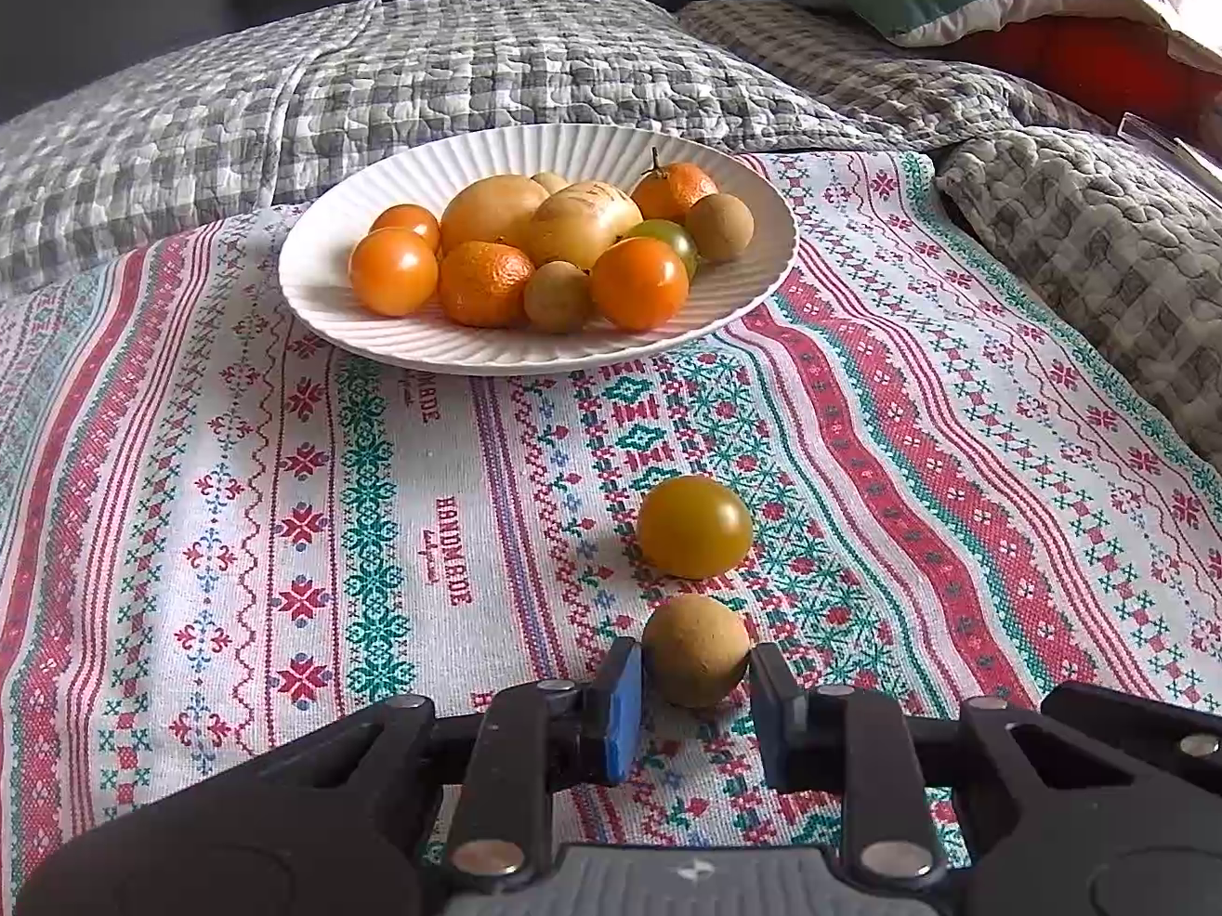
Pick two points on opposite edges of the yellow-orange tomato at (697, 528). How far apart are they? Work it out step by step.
True span ≈ 3.3 cm
Opposite edges: (637, 528), (754, 528)
Span in the image = 754 − 637 = 117 px
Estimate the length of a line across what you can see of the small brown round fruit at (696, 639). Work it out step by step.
True span ≈ 2.7 cm
Opposite edges: (684, 709), (704, 596)
Span in the image = √((704 − 684)² + (709 − 596)²) = 115 px
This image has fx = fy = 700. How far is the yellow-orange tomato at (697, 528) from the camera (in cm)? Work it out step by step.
Depth = focal length × true span ÷ span in the image = 700 × 3.3 ÷ 117 = 19.7 cm
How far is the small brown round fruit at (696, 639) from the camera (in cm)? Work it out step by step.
Depth = focal length × true span ÷ span in the image = 700 × 2.7 ÷ 115 = 16.4 cm
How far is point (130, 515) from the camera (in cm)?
18.3
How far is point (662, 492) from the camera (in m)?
0.194
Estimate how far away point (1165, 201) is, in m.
0.320
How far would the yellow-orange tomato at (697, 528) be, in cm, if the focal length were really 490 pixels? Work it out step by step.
Depth = focal length × true span ÷ span in the image = 490 × 3.3 ÷ 117 = 13.8 cm
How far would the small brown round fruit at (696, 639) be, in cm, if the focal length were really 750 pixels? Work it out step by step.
Depth = focal length × true span ÷ span in the image = 750 × 2.7 ÷ 115 = 17.6 cm
